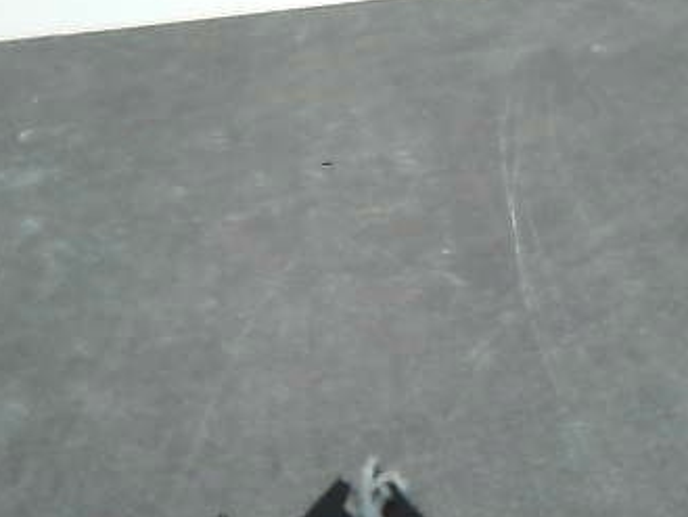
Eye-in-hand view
How much more remote from the camera is the point at (396, 53) than the point at (216, 227)? Answer in a sentence. -> The depth offset of the point at (396, 53) relative to the point at (216, 227) is 19.2 centimetres.
